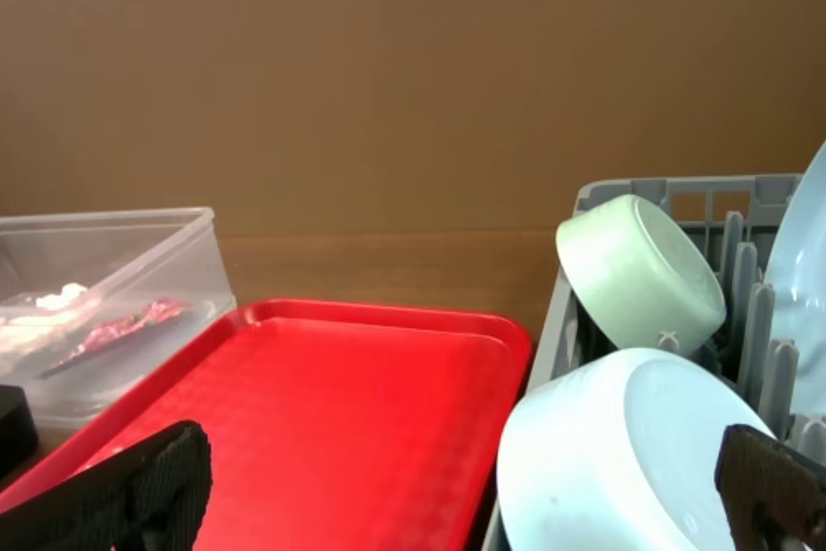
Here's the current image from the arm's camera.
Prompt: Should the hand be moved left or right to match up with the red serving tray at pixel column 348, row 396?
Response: left

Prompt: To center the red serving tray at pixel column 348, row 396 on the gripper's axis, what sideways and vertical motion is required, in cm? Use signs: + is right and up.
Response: -8.7, -19.1

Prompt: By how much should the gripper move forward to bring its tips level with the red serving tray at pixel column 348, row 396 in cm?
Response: 24.6

